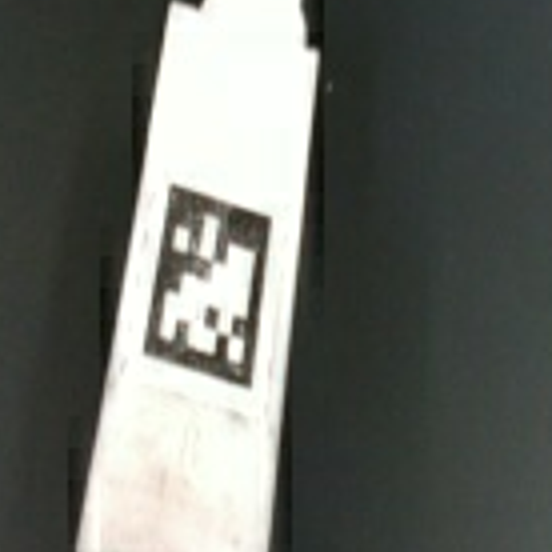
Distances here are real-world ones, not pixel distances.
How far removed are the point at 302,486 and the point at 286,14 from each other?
5.9 cm

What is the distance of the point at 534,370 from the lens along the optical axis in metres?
0.149

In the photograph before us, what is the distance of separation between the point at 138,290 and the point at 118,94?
0.180ft

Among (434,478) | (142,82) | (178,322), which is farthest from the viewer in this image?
(142,82)

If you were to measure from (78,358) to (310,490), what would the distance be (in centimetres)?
5.4

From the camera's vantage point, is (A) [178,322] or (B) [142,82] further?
(B) [142,82]

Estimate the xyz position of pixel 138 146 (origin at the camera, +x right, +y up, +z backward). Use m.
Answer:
(-0.034, 0.018, -0.157)

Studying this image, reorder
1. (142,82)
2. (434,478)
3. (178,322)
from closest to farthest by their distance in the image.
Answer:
(178,322) < (434,478) < (142,82)

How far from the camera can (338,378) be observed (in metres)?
0.145

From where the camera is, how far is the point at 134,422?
109 mm

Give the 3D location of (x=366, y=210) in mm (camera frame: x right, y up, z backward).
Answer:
(22, 9, -157)

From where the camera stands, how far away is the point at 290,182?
123 mm

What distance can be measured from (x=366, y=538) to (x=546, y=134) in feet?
0.262

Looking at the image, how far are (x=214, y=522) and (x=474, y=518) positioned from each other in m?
0.065

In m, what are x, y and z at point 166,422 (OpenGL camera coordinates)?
(-0.019, -0.014, -0.109)

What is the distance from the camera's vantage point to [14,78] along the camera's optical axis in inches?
6.29

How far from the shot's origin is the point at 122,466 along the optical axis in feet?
0.349

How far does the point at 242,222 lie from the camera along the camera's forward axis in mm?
120

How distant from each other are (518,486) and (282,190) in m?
0.068

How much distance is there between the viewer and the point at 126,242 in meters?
0.151

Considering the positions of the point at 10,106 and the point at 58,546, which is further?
the point at 10,106

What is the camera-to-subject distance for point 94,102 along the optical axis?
0.523 feet

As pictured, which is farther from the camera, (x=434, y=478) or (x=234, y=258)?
(x=434, y=478)
